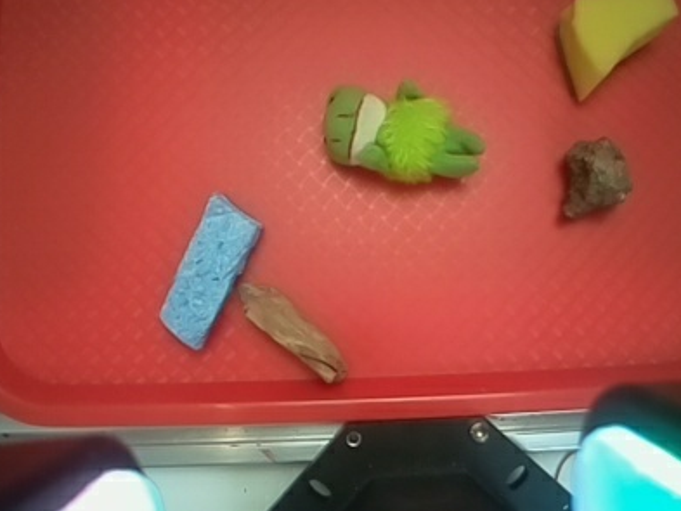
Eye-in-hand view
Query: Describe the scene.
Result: Several small items are spread out, including a green plush toy with a fuzzy body, a blue sponge-like block, a brown piece that looks like wood, a rough brown rock-like lump and a yellow foam-like wedge. Parts of a black gripper are visible along the bottom edge.
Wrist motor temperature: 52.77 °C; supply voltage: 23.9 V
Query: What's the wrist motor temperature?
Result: 52.77 °C
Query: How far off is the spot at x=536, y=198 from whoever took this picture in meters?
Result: 0.279 m.
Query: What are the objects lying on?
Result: A red textured plastic tray
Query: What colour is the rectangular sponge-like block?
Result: Light blue
